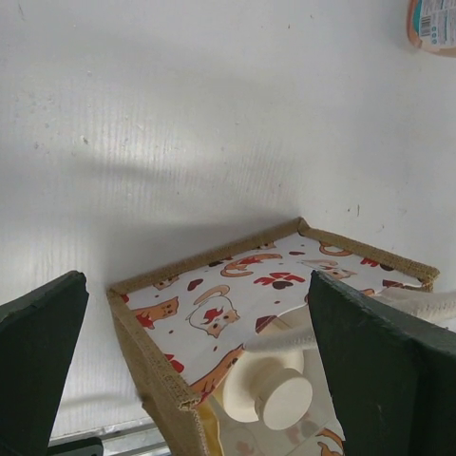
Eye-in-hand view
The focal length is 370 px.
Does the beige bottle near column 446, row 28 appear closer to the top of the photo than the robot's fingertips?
Yes.

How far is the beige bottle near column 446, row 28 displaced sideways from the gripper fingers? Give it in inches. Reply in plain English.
To line the gripper up with the beige bottle near column 446, row 28, it needs to move 9.1 inches right.

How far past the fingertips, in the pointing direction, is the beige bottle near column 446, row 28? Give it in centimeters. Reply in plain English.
The beige bottle near column 446, row 28 lies ahead of the gripper tips, along the gripper axis, by 29.4 centimeters.

